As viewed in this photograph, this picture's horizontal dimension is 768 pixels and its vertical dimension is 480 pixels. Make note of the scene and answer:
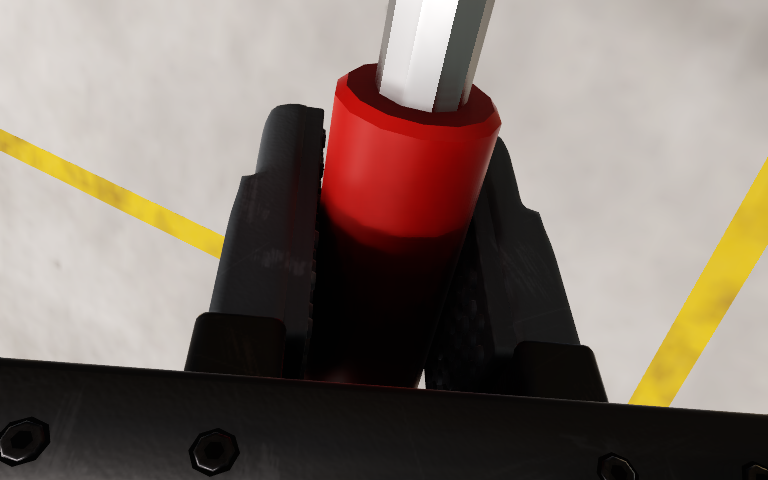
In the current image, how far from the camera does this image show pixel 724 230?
1.09m

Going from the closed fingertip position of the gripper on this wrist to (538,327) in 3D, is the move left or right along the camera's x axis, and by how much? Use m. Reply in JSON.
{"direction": "right", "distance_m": 0.024}

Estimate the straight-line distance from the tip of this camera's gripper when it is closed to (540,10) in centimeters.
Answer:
108.9

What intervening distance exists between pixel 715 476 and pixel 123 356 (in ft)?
6.69

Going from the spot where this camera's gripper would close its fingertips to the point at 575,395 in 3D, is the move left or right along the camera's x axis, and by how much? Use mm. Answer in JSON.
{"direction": "right", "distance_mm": 27}

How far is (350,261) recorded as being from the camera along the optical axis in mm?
95

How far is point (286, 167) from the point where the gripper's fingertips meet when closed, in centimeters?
3.3

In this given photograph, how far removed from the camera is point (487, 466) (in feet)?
0.21

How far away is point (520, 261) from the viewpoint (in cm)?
9.5

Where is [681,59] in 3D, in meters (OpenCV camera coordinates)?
(0.508, -0.308, 1.035)

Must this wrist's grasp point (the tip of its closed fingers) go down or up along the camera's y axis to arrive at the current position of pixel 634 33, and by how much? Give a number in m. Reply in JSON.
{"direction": "up", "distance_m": 0.347}

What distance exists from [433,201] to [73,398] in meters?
0.05

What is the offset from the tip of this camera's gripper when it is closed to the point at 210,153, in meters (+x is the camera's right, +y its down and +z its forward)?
(-0.429, -0.204, 1.375)

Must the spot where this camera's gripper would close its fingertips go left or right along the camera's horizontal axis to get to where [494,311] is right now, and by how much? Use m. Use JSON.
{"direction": "right", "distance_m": 0.018}

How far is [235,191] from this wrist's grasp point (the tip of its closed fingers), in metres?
1.43

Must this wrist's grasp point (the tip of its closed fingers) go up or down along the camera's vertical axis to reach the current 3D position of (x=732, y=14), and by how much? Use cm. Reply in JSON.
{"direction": "up", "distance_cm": 35.6}

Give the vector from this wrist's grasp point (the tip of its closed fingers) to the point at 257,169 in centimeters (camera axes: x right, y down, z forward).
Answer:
(-1.9, -0.1, -2.9)

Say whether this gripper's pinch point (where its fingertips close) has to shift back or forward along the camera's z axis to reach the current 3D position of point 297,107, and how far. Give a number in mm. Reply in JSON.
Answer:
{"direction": "back", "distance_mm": 19}

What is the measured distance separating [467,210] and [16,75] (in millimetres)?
1963

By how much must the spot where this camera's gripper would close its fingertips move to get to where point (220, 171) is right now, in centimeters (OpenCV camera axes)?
(-40.6, -15.9, 137.9)
